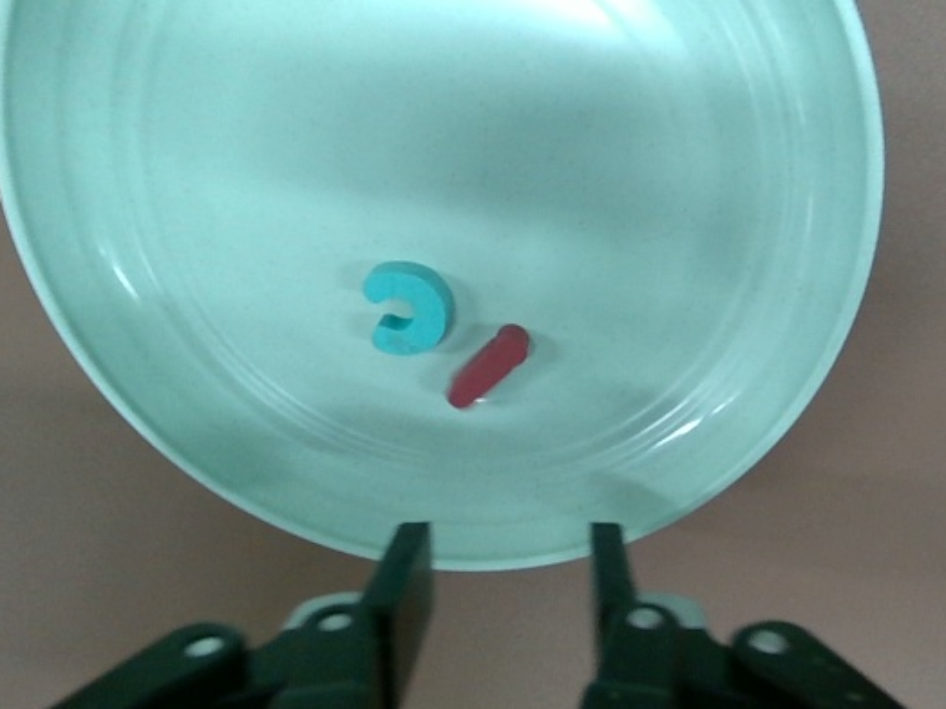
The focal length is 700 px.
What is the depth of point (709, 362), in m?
0.181
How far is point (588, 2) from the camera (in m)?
0.157
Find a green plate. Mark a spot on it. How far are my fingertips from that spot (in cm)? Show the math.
Where the fingertips would meet: at (507, 562), depth ~ 16.4 cm
Green plate: at (568, 82), depth ~ 16.4 cm
Forward = object depth - fingertip depth = 16.4 - 16.4 = 0.0 cm
Right of the fingertips ~ 1.4 cm
Down from the fingertips ~ -11.3 cm
Distance = sqrt(forward**2 + right**2 + down**2) = sqrt(0.0**2 + 1.4**2 + (-11.3)**2) = 11.4 cm
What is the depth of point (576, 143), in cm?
16.9
